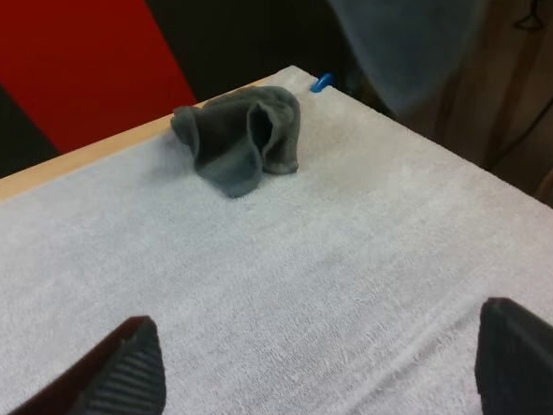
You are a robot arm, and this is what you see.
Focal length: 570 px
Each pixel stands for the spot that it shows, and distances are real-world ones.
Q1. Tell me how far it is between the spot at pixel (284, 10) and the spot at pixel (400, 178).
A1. My estimate is 50.7 cm.

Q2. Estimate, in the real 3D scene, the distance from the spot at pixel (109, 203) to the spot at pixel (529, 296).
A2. approx 47.7 cm

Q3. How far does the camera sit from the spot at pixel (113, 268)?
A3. 59.2 cm.

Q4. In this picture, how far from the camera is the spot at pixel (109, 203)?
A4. Its depth is about 67.1 cm.

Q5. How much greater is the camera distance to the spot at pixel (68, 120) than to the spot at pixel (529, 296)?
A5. 28.4 cm.

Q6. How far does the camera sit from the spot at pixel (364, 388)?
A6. Approximately 49.9 cm.

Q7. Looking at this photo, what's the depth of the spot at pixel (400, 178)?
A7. Depth: 75.7 cm.

